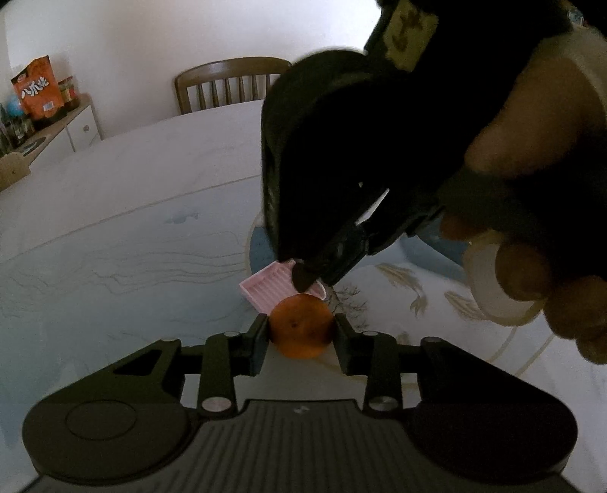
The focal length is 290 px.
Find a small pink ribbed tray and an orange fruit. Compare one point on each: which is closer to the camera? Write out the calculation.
Small pink ribbed tray: pixel (268, 286), depth ≈ 19.0 cm
Orange fruit: pixel (302, 326), depth ≈ 13.5 cm
Depths: 13.5 < 19.0
Closer: orange fruit
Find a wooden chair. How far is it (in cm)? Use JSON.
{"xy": [228, 85], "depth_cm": 96.9}
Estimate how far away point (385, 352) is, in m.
0.09
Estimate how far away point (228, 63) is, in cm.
88.0
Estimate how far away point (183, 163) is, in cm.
33.6
